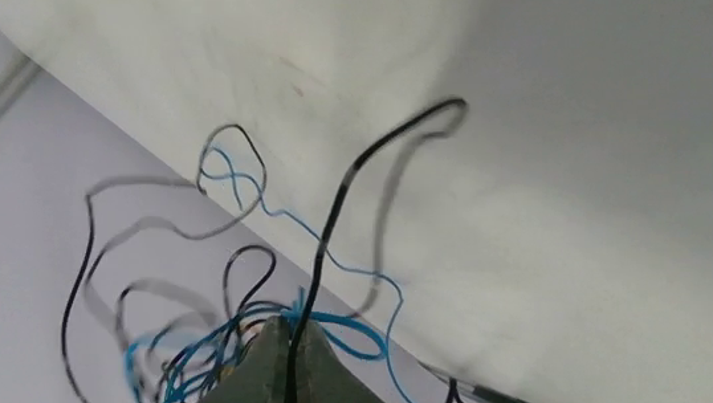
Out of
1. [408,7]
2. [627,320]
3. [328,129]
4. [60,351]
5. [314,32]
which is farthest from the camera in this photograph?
[60,351]

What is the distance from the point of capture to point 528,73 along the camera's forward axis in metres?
0.113

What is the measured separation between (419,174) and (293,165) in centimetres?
10.9

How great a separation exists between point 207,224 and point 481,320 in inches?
23.86

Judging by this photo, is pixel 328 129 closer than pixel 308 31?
No

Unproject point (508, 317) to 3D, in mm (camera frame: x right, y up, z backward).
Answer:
(67, -52, -262)

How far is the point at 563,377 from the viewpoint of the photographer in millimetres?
289

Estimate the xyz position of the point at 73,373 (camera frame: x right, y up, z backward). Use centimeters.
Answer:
(-40.9, -24.6, -76.4)

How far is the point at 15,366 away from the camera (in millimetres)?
752

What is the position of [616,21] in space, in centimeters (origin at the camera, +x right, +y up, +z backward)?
(3.8, 2.6, -9.1)

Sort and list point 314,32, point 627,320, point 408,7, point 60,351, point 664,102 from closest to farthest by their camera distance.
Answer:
point 664,102 < point 408,7 < point 314,32 < point 627,320 < point 60,351

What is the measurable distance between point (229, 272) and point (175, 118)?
47.3 cm

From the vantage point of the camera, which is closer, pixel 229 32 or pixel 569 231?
pixel 569 231

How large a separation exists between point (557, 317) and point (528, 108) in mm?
120

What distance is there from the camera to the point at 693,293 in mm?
142

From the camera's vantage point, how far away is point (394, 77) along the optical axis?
0.147m

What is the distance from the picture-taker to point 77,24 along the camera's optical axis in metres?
0.342

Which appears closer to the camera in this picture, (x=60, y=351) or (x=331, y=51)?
(x=331, y=51)

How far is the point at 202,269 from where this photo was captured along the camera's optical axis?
0.821 meters

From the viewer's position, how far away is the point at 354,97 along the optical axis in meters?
0.171

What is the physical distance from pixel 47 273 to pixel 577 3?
85.6 centimetres

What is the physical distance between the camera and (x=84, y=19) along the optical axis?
317mm

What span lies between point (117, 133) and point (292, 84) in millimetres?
724
